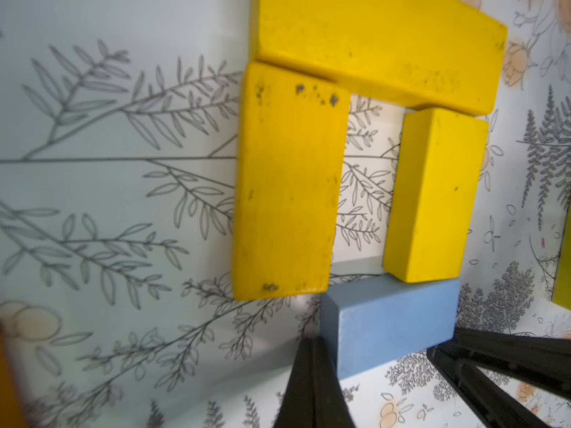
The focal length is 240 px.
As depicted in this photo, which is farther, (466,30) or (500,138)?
(500,138)

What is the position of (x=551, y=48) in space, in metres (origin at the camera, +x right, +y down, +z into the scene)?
(0.134, -0.079, 0.108)

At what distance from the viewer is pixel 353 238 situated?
0.094 meters

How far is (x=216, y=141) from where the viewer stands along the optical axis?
7.3cm

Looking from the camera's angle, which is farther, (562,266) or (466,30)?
(562,266)

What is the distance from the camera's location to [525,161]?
118 mm

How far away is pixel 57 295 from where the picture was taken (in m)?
0.069

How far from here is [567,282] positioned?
0.144 meters

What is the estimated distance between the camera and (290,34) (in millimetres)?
59

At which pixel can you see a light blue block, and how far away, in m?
(393, 321), 0.087 m

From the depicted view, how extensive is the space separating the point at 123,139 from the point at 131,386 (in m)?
0.069

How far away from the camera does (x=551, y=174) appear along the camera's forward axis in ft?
0.418

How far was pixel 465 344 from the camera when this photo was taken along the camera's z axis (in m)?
0.103

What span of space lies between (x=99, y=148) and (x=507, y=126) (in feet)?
0.540

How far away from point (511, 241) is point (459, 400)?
0.319ft

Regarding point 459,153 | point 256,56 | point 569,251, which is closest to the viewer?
point 256,56

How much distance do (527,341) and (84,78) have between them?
175mm

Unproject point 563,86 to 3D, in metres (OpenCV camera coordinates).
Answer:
(0.152, -0.066, 0.116)
